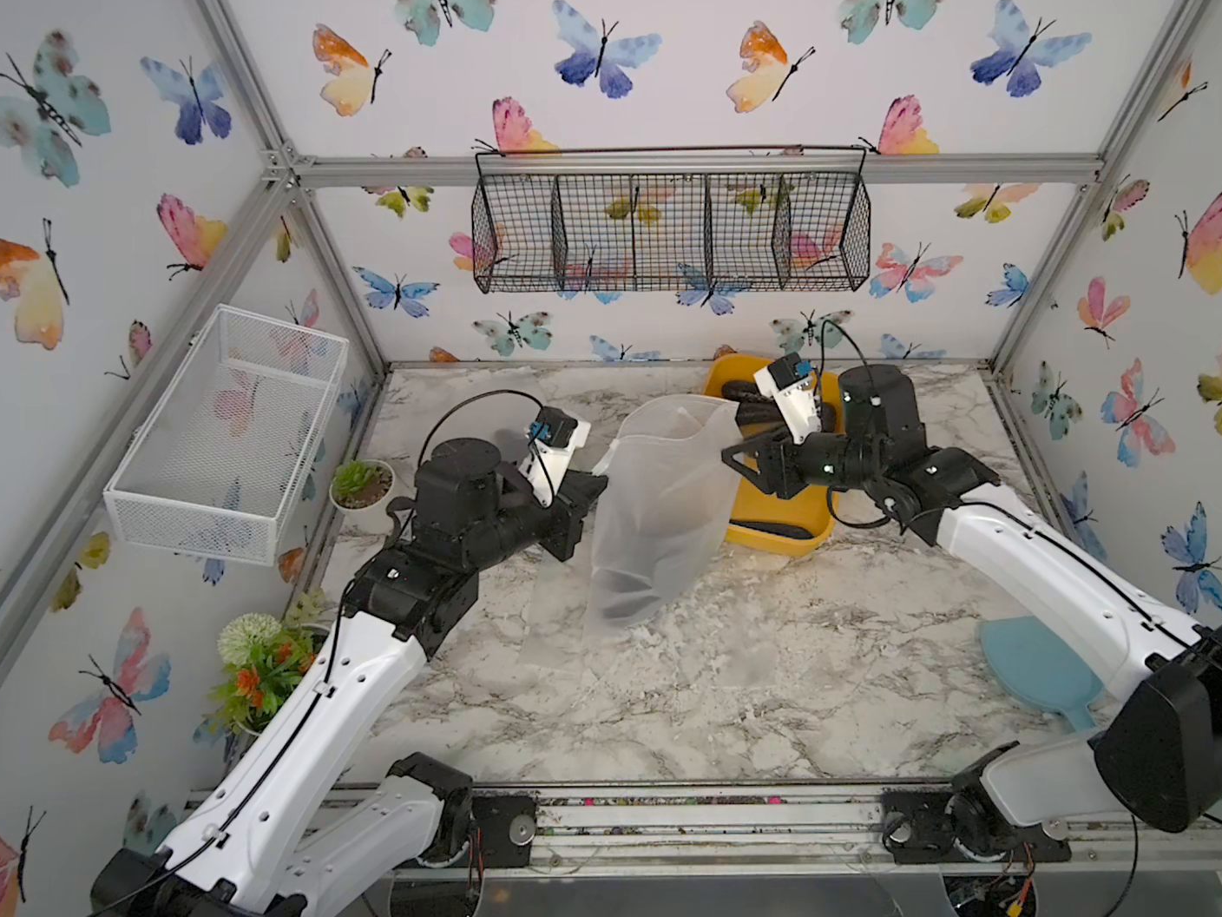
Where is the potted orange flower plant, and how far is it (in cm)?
(262, 661), 69.7 cm
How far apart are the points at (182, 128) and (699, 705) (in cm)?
95.2
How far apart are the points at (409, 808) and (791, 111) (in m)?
0.943
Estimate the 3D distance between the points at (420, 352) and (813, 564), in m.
0.816
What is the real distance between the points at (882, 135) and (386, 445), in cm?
92.0
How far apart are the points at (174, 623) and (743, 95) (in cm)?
95.5
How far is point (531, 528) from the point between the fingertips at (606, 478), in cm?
12.5
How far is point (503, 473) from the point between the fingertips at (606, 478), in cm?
17.9
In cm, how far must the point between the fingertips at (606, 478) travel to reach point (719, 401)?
18.2
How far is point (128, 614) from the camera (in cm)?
70.9
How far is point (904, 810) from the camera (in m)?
0.758
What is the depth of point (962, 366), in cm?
123.7
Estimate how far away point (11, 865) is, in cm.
56.3
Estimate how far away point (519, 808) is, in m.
0.765
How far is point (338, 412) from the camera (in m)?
1.169
